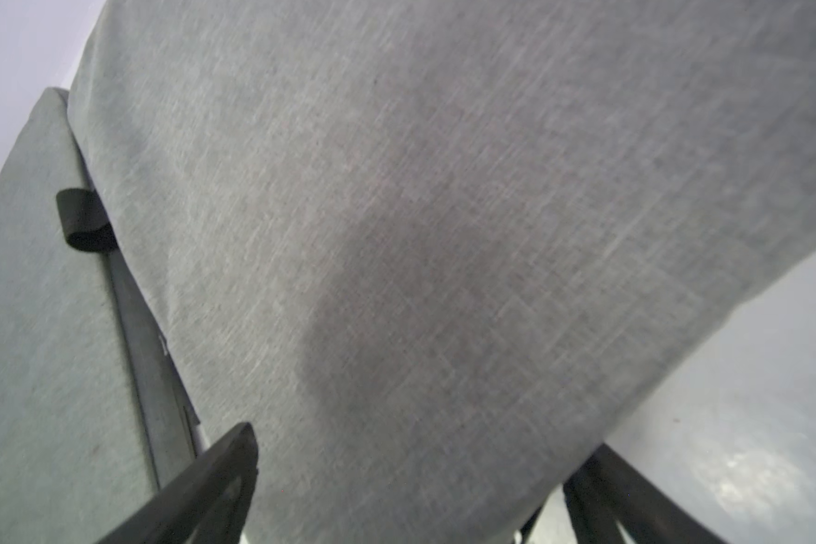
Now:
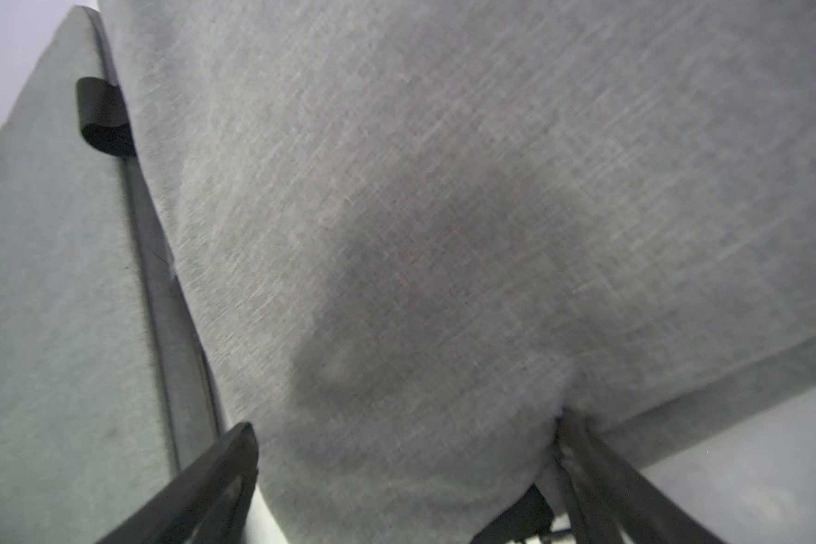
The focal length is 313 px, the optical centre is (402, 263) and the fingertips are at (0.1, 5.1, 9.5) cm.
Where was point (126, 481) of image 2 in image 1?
[110, 489]
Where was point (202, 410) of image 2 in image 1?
[176, 420]
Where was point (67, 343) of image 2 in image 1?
[53, 379]
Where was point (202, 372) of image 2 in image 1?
[175, 389]
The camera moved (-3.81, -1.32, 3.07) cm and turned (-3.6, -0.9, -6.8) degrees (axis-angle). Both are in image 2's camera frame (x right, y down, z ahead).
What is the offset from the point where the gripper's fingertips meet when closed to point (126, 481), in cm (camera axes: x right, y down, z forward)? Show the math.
Same point in image 1: (110, 489)
Lens distortion: small
Corrected for the turn = (110, 489) rotated by (3.6, 0.9, 6.8) degrees = (108, 424)
Parallax in y = 424 - 481 = -57 px
Pixels from centre = 424 - 263 = 161 px
Depth = (focal length * move down - pixels from centre * move ahead) / parallax = (313 * (-1.32) - 161 * 3.07) / (-57) = (-413.16 - 494.27) / (-57) = -907.43 / (-57) = 15.9 cm
Right of the camera ≈ -14.1 cm
Down from the camera ≈ 10.4 cm
From the fingertips = (right, down, depth) - fingertips = (-14.1, 10.4, 15.9) - (0.1, 5.1, 9.5) = (-14.2, 5.3, 6.4) cm
Would closing now pinch that exact spot? no
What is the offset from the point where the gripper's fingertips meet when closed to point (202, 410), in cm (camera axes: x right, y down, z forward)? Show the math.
Same point in image 1: (176, 420)
Lens distortion: small
Corrected for the turn = (176, 420) rotated by (3.6, 0.9, 6.8) degrees = (174, 368)
Parallax in y = 368 - 410 = -42 px
Pixels from centre = 368 - 263 = 105 px
Depth = (focal length * move down - pixels from centre * move ahead) / parallax = (313 * (-1.32) - 105 * 3.07) / (-42) = (-413.16 - 322.35) / (-42) = -735.51 / (-42) = 17.5 cm
Right of the camera ≈ -11.2 cm
Down from the camera ≈ 7.7 cm
From the fingertips = (right, down, depth) - fingertips = (-11.2, 7.7, 17.5) - (0.1, 5.1, 9.5) = (-11.3, 2.6, 8.0) cm
Would closing now pinch that exact spot? no
